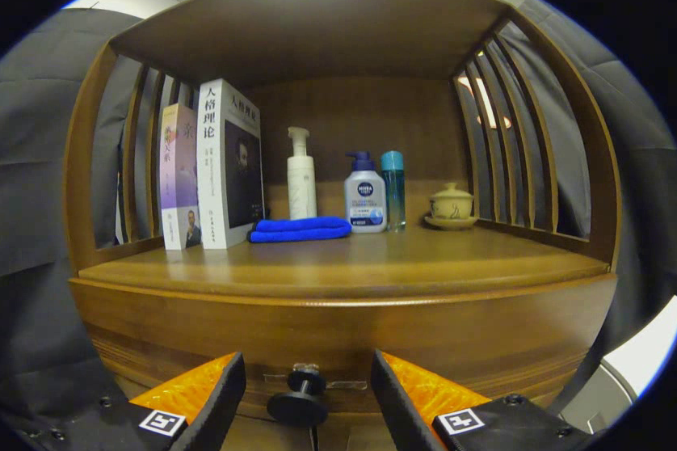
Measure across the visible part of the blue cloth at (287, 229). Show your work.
Actual size ≈ 13.2 cm
Endpoints: (251, 232), (351, 226)
Size in pixels = √((351 − 251)² + (232 − 226)²) = 100 px
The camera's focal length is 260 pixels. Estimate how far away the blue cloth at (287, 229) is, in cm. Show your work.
Depth = focal length × actual size / size in pixels = 260 × 13.2 / 100 = 34.3 cm
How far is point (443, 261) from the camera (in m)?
0.205
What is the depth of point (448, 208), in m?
0.364
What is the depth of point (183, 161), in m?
0.313
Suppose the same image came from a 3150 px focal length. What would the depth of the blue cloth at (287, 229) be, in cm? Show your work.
Depth = focal length × actual size / size in pixels = 3150 × 13.2 / 100 = 415.8 cm
